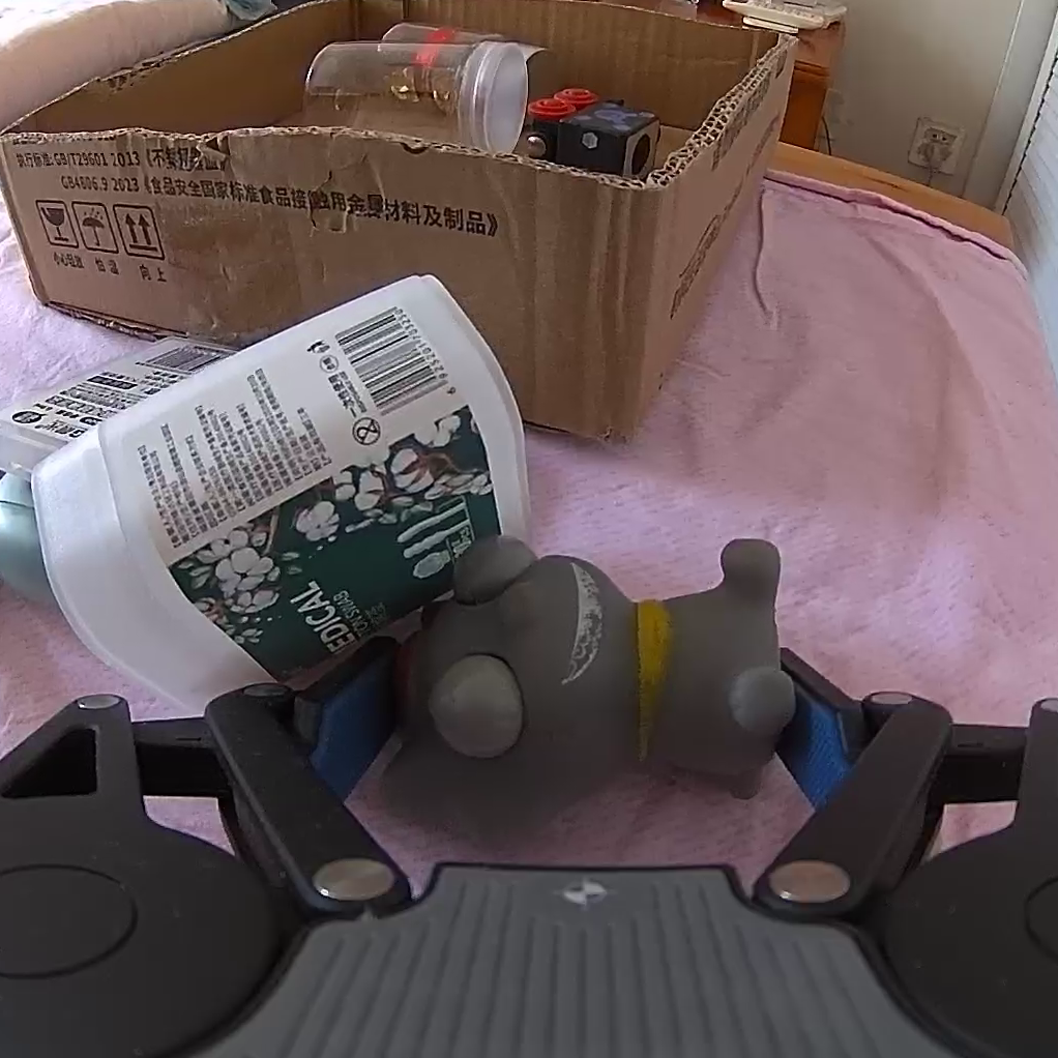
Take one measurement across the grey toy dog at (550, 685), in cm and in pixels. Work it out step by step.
Actual size ≈ 6.1 cm
Opposite edges: (406, 684), (792, 689)
Size in pixels = sqrt((792 - 406)^2 + (689 - 684)^2) = 386 px
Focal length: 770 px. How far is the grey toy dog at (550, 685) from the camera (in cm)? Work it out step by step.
Depth = focal length * actual size / size in pixels = 770 * 6.1 / 386 = 12.2 cm
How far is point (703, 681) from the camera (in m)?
0.115
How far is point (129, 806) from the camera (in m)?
0.060
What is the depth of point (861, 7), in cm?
100.0
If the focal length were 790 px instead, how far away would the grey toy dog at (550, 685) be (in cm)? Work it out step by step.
Depth = focal length * actual size / size in pixels = 790 * 6.1 / 386 = 12.5 cm
